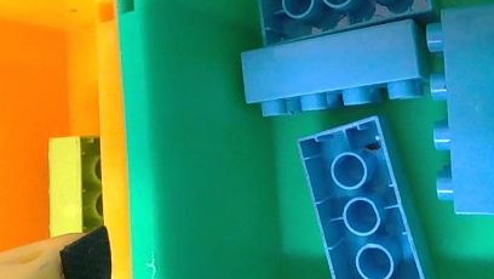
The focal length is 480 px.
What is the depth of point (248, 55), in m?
0.176
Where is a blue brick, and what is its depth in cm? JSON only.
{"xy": [379, 265], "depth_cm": 16.3}
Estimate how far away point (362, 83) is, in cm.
15.8
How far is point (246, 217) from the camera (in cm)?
17.5
